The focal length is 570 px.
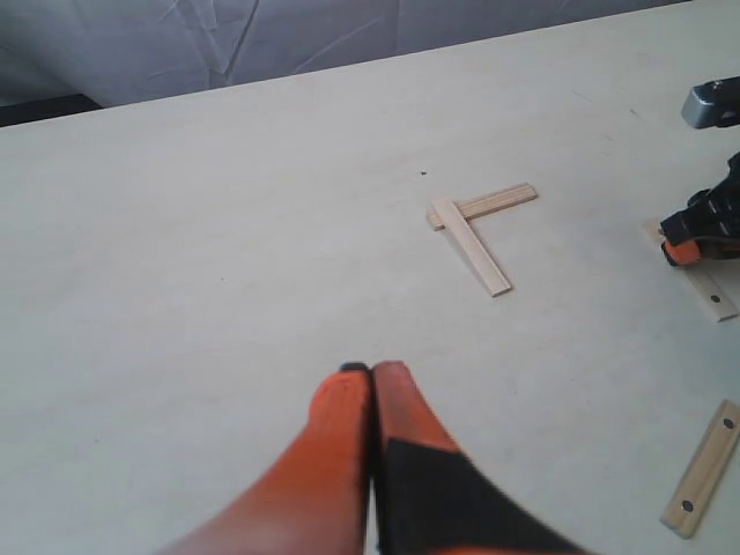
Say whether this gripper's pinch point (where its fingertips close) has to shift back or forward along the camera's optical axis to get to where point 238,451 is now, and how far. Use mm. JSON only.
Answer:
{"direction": "forward", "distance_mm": 281}

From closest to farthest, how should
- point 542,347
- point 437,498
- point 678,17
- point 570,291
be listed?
1. point 437,498
2. point 542,347
3. point 570,291
4. point 678,17

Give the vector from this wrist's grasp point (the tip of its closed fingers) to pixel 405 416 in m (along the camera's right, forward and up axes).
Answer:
(0.004, -0.027, 0.005)

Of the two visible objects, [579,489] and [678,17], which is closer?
[579,489]

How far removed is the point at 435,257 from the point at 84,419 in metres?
0.304

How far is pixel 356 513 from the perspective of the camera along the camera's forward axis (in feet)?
0.221

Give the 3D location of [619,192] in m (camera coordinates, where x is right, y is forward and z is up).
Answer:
(0.247, 0.566, 0.058)

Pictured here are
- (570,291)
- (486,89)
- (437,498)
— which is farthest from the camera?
(486,89)

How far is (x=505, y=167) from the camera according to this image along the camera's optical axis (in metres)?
0.587

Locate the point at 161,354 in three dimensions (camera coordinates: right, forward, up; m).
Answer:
(-0.162, 0.447, -0.080)

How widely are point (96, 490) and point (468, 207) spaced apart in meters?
0.376

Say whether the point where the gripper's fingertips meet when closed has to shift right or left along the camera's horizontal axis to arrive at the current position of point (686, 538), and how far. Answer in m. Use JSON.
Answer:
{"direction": "right", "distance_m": 0.205}

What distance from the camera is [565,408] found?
1.398 feet

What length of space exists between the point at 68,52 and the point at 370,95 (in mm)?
414

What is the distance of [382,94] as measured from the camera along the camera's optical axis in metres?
0.660

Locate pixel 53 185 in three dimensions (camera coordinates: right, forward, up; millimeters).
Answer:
(-304, 555, 64)

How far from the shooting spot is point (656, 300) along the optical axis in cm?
48.7

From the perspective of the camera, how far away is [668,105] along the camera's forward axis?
0.655 metres

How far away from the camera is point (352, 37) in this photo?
81.9 centimetres

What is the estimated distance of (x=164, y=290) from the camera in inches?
19.03

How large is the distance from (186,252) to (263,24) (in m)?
0.400

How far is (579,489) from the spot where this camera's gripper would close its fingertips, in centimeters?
33.3

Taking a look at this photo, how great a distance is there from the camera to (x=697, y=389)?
1.440 feet

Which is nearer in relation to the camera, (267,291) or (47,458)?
(47,458)

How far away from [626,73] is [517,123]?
175mm

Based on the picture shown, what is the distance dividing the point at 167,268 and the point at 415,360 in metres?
0.229

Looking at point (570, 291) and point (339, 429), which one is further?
point (570, 291)
